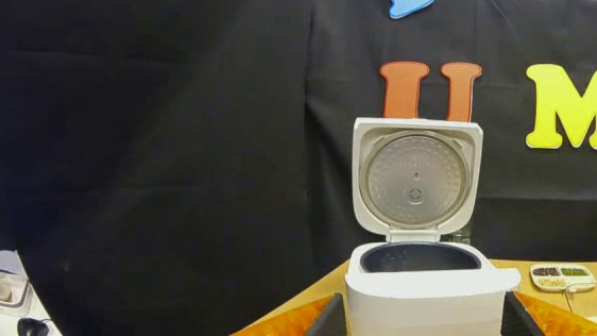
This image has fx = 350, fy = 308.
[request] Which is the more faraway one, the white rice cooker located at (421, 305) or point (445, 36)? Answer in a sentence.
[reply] Point (445, 36) is the more distant one.
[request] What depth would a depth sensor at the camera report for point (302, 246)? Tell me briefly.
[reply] Somewhere near 112.6 cm.
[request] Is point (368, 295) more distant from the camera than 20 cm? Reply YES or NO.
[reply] YES.
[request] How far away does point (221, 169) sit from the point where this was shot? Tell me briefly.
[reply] Roughly 92.7 cm.
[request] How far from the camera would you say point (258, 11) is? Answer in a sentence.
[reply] It's about 92.6 cm away.
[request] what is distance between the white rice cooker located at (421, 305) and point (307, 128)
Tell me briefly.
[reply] ~85.3 cm
